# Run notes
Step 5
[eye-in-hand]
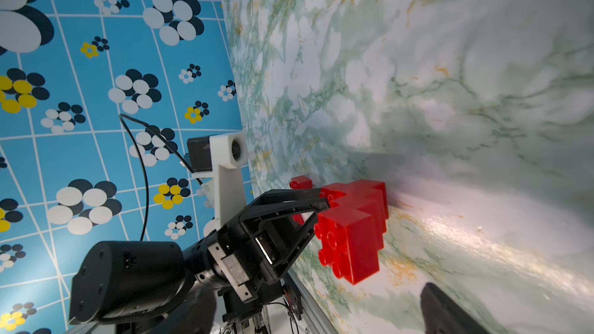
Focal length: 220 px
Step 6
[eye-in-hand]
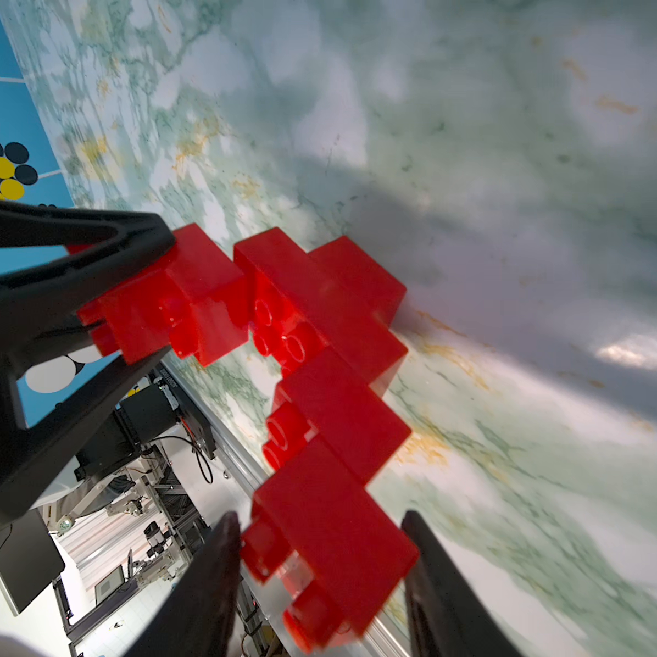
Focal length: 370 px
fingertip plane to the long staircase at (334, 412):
0.8 cm
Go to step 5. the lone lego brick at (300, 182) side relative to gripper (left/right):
Left
